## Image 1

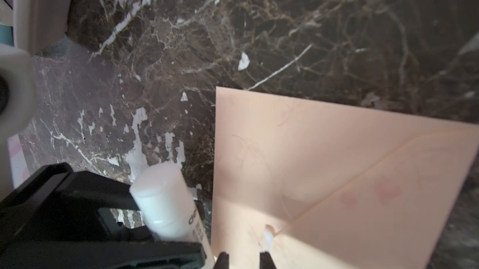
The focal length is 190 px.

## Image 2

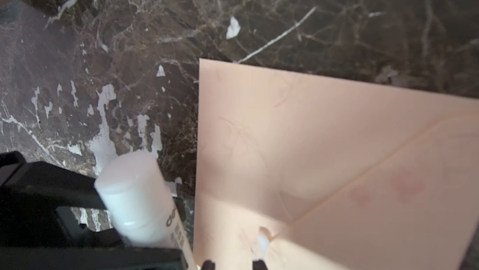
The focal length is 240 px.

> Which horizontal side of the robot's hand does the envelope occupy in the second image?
Right.
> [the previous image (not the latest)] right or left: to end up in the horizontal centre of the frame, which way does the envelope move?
Left.
